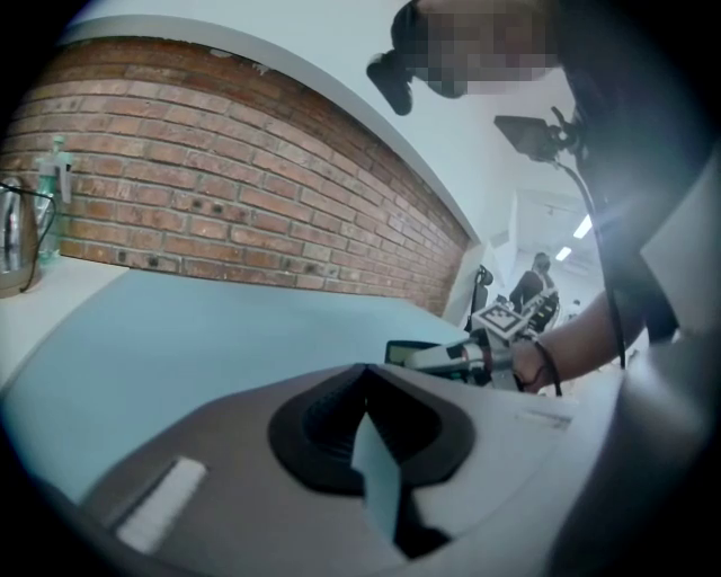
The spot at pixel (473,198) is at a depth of 1.012 m.
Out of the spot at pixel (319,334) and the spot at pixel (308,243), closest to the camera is the spot at pixel (319,334).
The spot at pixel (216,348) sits 0.220 m from the camera.
